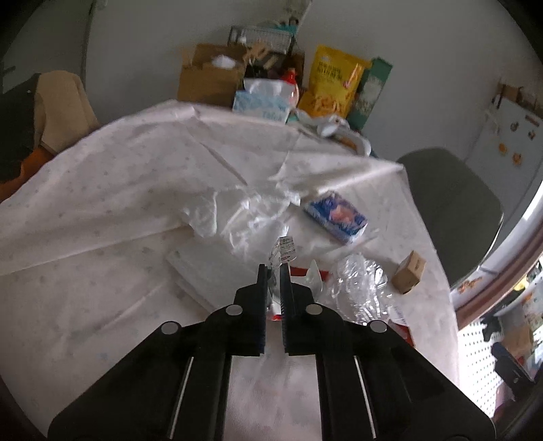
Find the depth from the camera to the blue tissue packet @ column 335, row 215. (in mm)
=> about 249 mm
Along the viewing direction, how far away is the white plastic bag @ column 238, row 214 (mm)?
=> about 179 mm
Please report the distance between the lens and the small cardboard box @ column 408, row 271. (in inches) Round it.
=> about 8 in
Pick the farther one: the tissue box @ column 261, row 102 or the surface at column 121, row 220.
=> the tissue box @ column 261, row 102
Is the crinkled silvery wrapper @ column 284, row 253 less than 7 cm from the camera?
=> nope
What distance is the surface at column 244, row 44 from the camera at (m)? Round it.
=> about 0.58 m
